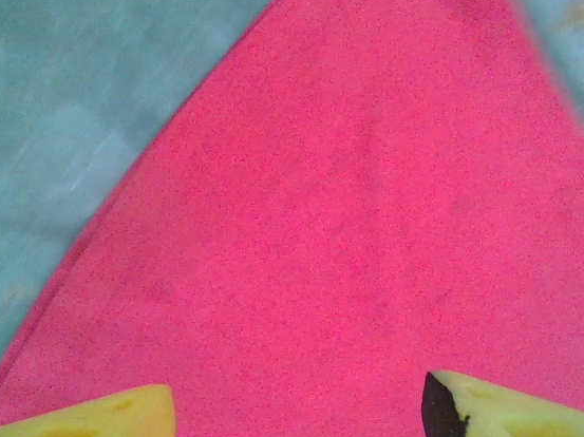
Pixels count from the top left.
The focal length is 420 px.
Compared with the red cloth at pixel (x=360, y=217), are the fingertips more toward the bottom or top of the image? The fingertips are nearer the bottom of the image than the red cloth at pixel (x=360, y=217).
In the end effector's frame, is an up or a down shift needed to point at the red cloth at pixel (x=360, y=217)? To aim directly at the red cloth at pixel (x=360, y=217), the end effector must shift, in its own frame, down.
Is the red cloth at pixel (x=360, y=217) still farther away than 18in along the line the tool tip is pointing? no
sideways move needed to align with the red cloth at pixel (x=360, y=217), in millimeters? Roughly 44mm right for the red cloth at pixel (x=360, y=217).
